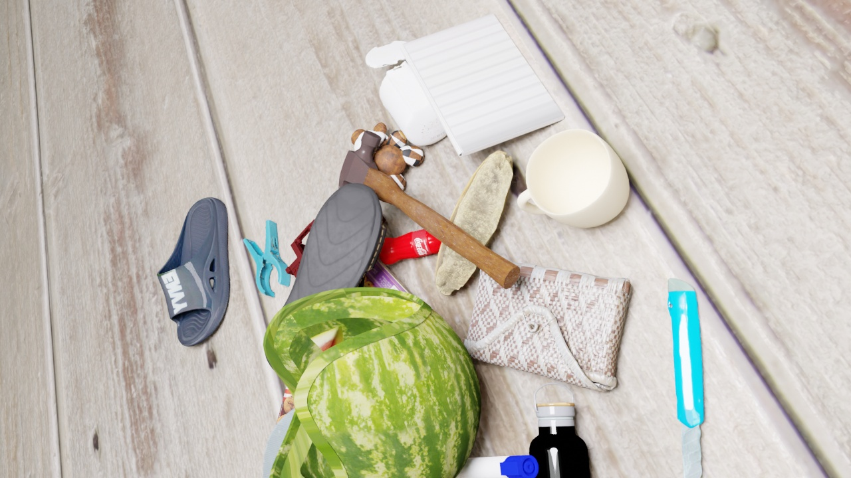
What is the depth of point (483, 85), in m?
0.80
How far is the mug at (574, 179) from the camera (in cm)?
68.4
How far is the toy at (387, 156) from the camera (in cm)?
88.4
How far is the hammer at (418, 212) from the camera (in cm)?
75.8
